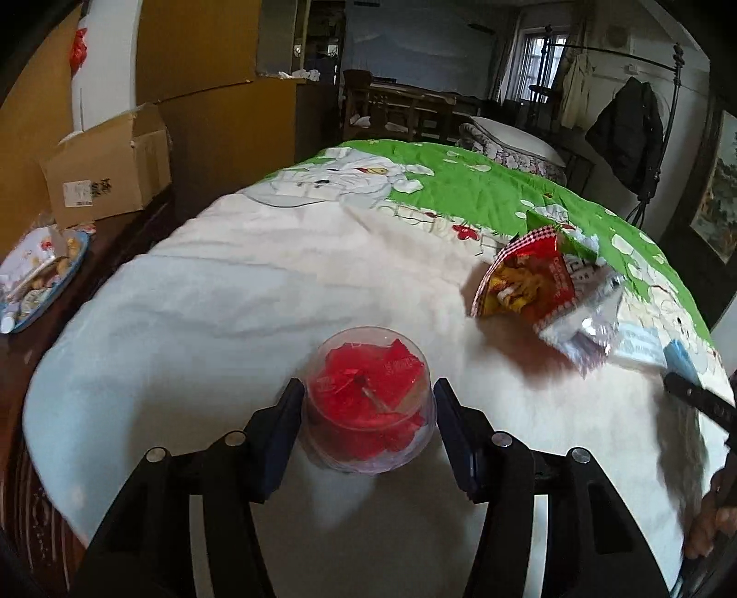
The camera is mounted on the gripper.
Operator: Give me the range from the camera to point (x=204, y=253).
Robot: approx. 20.2 cm
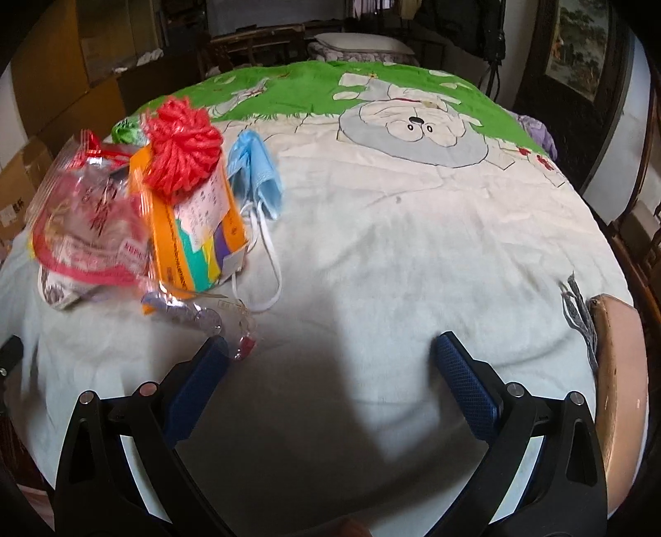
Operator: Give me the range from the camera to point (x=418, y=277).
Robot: approx. 12.4 cm
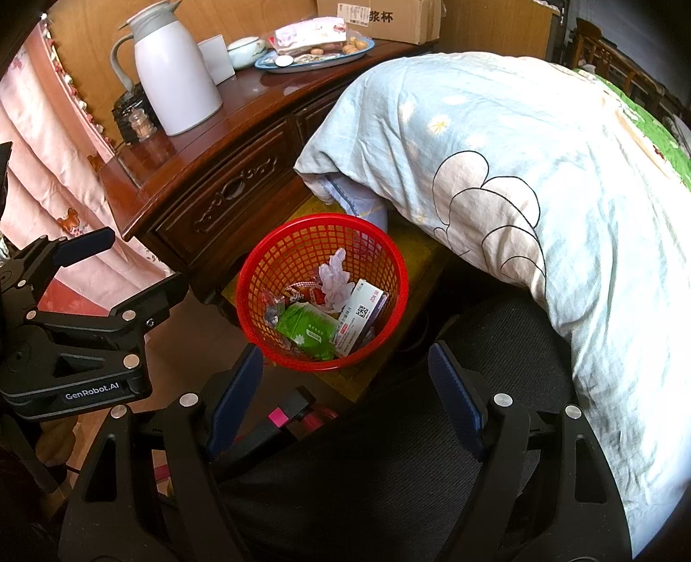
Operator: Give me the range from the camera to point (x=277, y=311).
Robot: approx. 33.8 cm
